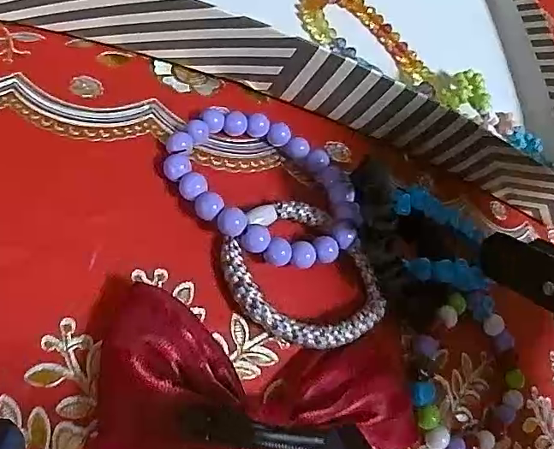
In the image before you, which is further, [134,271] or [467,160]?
[467,160]

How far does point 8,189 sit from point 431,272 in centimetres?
15.4

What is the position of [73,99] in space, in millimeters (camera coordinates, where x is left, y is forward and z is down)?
(71, 176, -47)

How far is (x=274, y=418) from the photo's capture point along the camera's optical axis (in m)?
0.159

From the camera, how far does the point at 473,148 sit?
222 mm

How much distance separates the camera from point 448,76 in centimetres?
27.8

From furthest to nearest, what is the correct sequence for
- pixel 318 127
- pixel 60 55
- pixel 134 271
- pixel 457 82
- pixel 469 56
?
pixel 469 56 → pixel 457 82 → pixel 318 127 → pixel 60 55 → pixel 134 271

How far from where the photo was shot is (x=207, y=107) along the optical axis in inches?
7.83

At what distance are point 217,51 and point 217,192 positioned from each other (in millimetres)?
55

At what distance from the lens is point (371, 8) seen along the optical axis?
266 mm

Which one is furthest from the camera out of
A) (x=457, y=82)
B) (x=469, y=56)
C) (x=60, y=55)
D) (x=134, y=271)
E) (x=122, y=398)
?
(x=469, y=56)

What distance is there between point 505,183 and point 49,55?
0.684 ft

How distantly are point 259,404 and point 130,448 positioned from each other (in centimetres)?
4.7

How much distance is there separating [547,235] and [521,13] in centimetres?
17.0

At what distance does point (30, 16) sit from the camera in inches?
6.88

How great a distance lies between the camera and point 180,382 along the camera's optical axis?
13.7cm

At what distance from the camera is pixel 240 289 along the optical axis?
166 mm

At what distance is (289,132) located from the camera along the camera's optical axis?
0.202 meters

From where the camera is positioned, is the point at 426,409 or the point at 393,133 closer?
the point at 426,409

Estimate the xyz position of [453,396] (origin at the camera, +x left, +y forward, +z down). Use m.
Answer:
(-0.073, 0.196, 0.065)

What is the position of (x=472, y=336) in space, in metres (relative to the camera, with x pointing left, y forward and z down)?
(-0.085, 0.213, 0.045)

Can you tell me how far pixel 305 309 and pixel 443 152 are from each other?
0.103 m

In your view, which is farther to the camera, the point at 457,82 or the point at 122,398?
the point at 457,82
